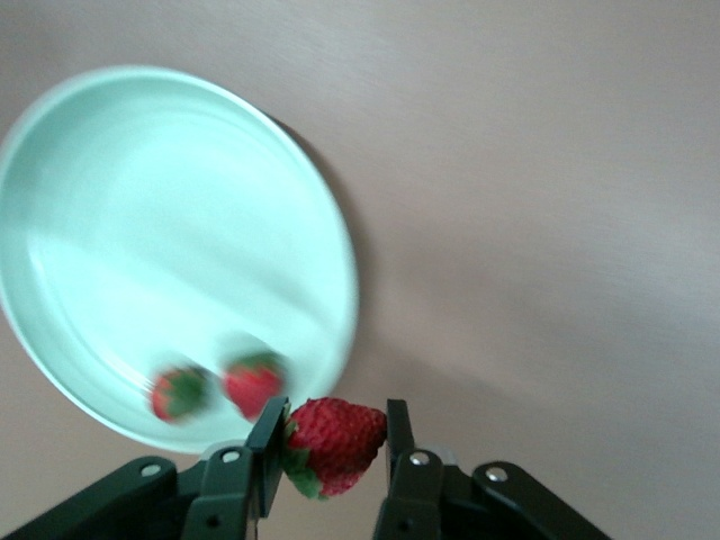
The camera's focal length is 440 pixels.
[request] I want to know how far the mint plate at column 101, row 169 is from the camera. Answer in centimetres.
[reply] 23.3
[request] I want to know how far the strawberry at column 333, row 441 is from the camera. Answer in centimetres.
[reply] 13.3
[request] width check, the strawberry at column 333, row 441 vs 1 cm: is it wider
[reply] Yes
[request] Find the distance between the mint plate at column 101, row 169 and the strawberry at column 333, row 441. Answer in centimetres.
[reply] 19.8
